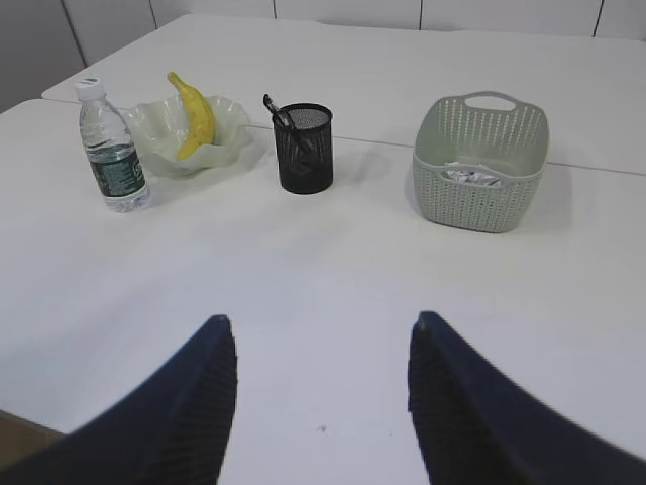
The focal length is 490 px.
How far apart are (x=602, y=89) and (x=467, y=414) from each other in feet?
3.313

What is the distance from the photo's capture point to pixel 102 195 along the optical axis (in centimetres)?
67.6

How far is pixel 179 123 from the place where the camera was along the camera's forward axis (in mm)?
851

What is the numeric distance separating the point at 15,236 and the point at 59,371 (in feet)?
0.846

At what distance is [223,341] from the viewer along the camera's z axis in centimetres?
10.2

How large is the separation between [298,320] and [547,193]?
392 mm

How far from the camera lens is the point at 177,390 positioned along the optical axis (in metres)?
0.083

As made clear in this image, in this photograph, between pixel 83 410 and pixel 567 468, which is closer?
pixel 567 468

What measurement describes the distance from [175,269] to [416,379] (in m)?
0.516

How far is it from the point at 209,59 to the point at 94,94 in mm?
595

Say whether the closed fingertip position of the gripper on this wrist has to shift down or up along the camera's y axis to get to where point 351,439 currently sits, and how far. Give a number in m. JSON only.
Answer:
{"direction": "down", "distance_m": 0.154}

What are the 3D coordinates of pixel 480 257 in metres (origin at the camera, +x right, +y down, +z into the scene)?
(0.183, 0.040, 0.582)

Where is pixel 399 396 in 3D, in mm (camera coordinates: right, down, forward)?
(66, 154, 442)

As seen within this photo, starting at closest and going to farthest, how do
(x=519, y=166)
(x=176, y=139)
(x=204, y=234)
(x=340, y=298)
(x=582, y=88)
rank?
(x=340, y=298) < (x=204, y=234) < (x=519, y=166) < (x=176, y=139) < (x=582, y=88)

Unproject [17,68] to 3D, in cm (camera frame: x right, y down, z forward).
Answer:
(-95.8, -48.2, 155.9)

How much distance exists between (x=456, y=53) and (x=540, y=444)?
1.144 meters

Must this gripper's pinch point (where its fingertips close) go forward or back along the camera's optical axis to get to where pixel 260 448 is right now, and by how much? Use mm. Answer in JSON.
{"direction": "forward", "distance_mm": 292}

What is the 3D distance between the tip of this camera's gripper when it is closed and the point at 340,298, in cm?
42.2

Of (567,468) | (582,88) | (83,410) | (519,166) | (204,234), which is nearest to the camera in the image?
(567,468)

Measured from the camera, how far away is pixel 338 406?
1.435 feet

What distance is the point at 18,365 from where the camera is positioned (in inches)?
19.40

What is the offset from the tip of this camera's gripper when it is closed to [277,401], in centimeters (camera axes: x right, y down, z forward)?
(-4.1, 13.4, 32.4)

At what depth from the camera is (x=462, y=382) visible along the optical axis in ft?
0.283

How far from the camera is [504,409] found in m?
0.078

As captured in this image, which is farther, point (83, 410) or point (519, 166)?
point (519, 166)

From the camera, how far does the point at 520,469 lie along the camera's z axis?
62 millimetres

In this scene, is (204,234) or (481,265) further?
(204,234)
